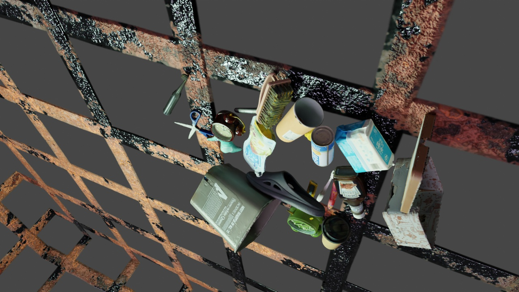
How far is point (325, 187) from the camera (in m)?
1.089
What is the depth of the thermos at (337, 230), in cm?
120.5
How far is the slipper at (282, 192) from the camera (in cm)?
112.3
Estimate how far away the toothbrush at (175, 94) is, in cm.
108.2
